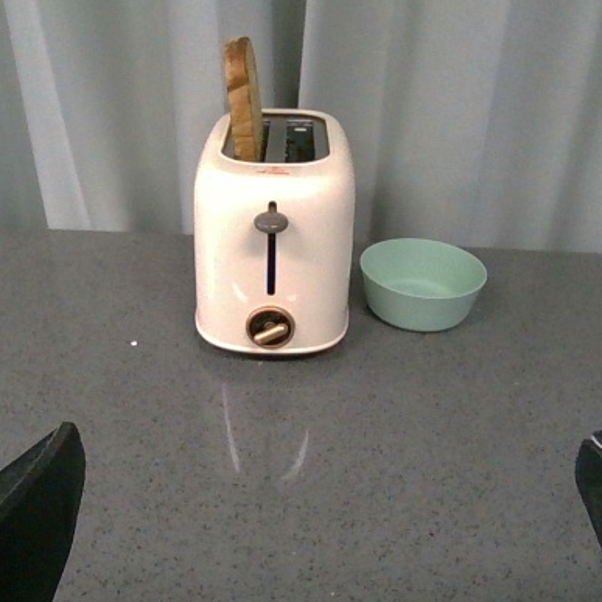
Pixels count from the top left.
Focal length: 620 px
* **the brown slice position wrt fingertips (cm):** 3 to the left, then 0 up, then 45 forward
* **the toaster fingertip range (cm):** 35
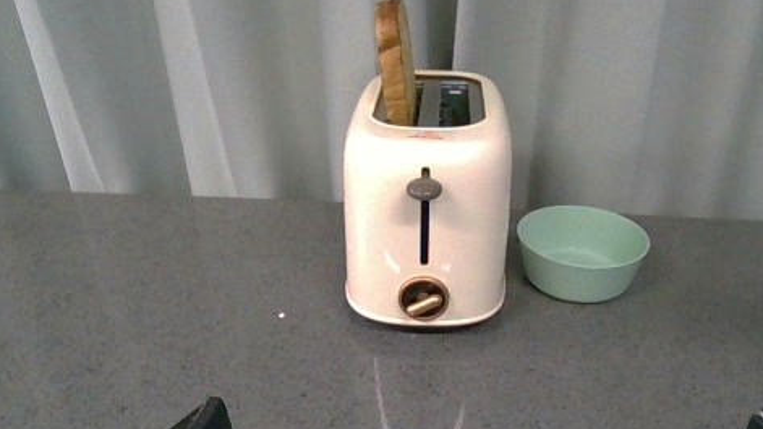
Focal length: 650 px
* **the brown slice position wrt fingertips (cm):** 3 to the left, then 0 up, then 44 forward
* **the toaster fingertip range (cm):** 35
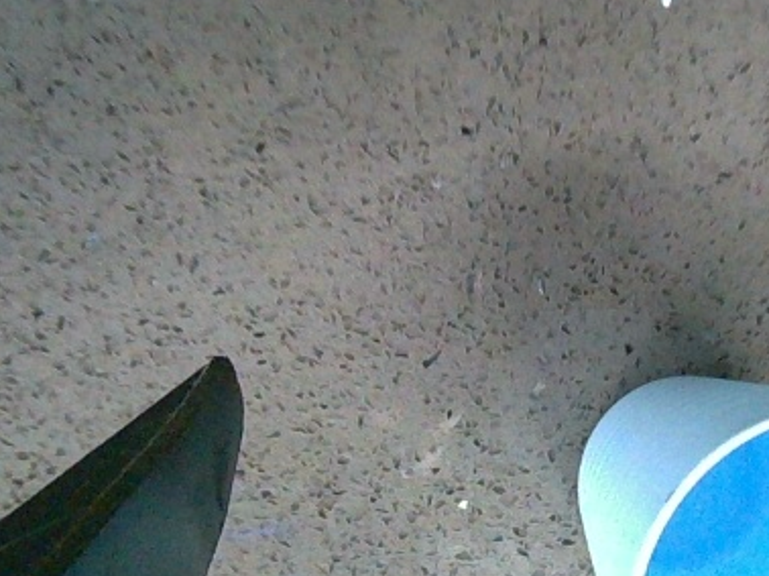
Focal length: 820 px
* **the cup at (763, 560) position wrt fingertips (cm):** 6 to the right, then 11 down, then 6 forward
